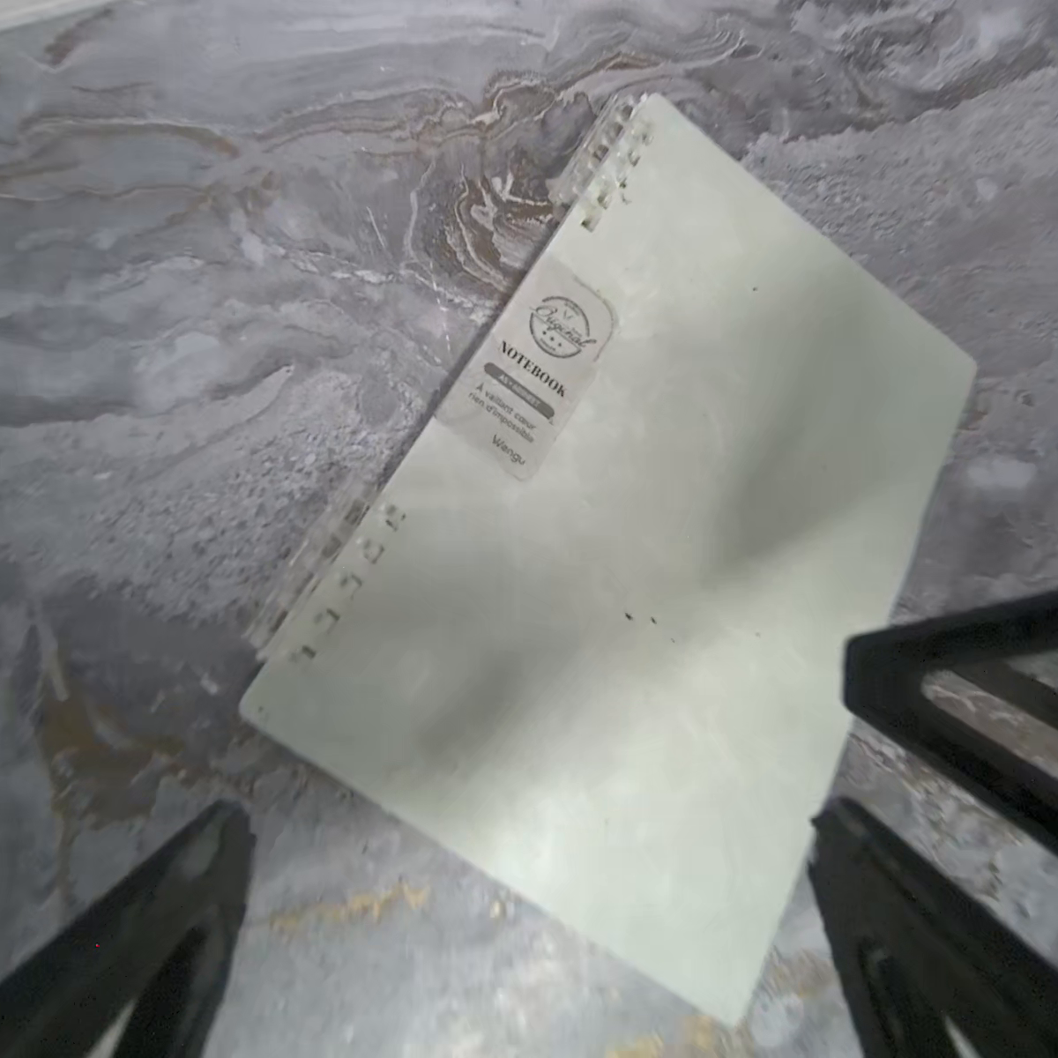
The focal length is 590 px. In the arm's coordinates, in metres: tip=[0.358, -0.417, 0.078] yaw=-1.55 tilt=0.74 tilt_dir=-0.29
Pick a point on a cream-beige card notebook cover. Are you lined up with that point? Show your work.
Cream-beige card notebook cover: at (554, 659)
Going straight down, the gripper lands at: (476, 766)
Error right in the image ≈ 0.021 m
Error up in the image ≈ 0.025 m
Image right, in the arm's axes = (cos(yaw), sin(yaw)) = (cos(-1.55), sin(-1.55)) = (0.021, -1.000)
Image up, in the arm's axes = (-sin(yaw), cos(yaw)) = (1.000, 0.021)
Move = error right * image right + error up * image up = 0.021 * (0.021, -1.000) + 0.025 * (1.000, 0.021) = (0.025, -0.020) m
Target = tip + move = (0.358, -0.417) + (0.025, -0.020) = (0.383, -0.437) m
Distance to move = sqrt(0.025^2 + (-0.020)^2) = 0.032 m
Lined up (within 0.02 m)? 0.032 >= 0.02, so no
